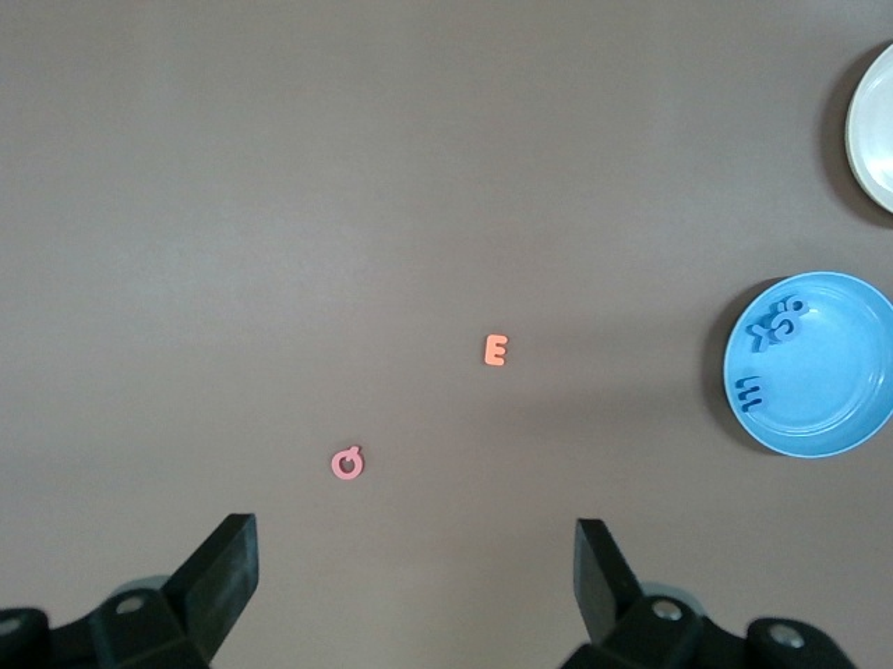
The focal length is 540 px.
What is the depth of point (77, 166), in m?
0.553
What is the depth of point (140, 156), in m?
0.554
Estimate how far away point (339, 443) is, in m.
0.587
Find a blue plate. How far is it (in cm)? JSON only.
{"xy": [807, 368], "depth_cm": 58.2}
